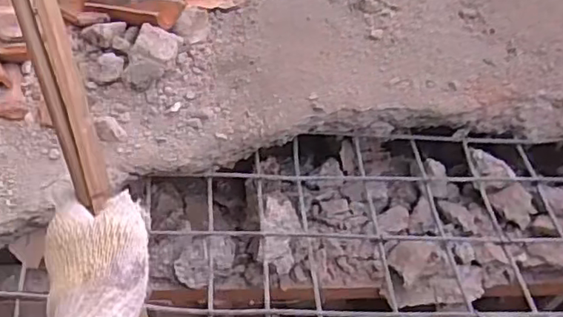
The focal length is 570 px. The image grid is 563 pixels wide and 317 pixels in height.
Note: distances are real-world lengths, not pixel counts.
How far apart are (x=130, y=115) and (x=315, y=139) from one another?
452mm

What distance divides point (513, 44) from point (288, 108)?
0.462 m

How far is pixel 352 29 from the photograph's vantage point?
1.141m

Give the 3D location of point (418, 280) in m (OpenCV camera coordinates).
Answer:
(0.219, 0.204, 0.998)

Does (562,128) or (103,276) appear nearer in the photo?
(103,276)

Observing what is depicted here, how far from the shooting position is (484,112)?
1.050 m

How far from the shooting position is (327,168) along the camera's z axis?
44.54 inches

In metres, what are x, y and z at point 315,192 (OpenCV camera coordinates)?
(0.056, 0.066, 1.093)

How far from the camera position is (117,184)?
0.844 m

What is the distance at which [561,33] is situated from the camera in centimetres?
118.4

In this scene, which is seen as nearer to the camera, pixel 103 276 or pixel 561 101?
pixel 103 276

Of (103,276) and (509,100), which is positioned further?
(509,100)

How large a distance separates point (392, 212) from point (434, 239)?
9.8 centimetres

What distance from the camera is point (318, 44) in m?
1.103

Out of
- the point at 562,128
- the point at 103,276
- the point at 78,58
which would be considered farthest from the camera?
the point at 562,128

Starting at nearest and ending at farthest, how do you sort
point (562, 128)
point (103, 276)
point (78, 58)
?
point (103, 276), point (78, 58), point (562, 128)

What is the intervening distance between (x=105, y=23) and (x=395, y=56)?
0.524 metres

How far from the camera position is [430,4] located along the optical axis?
1224 mm

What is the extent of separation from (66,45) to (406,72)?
2.474ft

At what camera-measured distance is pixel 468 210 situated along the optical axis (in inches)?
41.93

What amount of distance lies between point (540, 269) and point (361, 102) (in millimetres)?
407

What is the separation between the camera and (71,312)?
34.3cm

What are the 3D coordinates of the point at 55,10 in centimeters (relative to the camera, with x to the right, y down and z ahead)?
(-17.2, -11.2, 41.2)
